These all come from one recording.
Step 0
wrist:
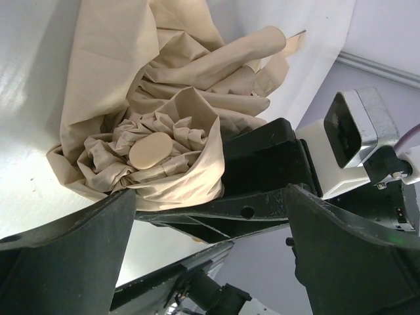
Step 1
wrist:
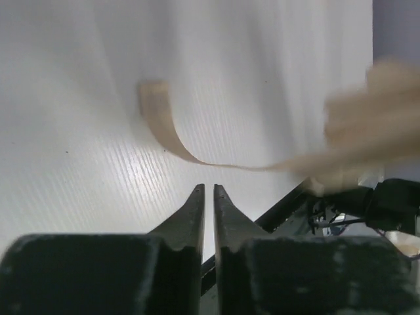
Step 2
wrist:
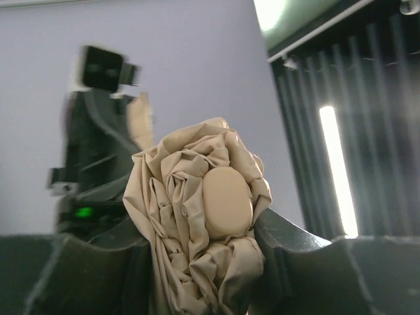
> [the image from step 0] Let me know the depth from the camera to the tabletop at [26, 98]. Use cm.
12.3
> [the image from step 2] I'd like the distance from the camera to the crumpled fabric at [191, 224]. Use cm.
8.4
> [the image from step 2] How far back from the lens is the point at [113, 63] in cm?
24.0
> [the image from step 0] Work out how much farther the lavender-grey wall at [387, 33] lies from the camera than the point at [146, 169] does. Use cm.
54.0
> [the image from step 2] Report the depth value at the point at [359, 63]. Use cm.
172.9
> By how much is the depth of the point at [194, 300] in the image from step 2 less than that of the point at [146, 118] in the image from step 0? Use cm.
6.3
